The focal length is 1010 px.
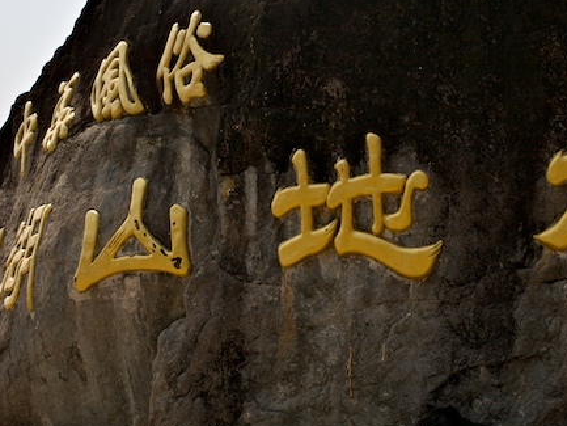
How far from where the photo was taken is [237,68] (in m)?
7.98

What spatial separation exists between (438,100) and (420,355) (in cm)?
178

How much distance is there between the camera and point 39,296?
9.17m

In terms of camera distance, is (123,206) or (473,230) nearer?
(473,230)

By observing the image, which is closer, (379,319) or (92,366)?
(379,319)

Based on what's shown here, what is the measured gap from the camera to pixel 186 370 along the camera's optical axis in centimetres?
745

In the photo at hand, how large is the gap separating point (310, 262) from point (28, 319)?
3306 mm

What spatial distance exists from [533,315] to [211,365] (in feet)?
7.74

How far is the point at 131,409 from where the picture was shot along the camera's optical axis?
8456mm

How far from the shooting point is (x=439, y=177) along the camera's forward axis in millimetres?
6946

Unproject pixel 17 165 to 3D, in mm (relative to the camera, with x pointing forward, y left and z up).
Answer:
(11395, 2978, 527)

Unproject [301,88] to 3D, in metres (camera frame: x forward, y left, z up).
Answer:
(7.54, -0.14, 0.93)

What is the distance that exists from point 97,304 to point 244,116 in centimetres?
220

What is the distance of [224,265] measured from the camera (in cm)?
759

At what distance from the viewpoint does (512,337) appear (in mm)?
6547

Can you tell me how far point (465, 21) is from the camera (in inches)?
279

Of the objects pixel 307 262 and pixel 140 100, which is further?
pixel 140 100

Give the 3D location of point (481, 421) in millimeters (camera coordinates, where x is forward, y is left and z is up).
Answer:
(6533, -1293, -1362)

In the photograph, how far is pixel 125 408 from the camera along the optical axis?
8.52m

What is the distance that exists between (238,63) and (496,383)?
322 cm

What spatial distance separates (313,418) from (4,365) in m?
3.76
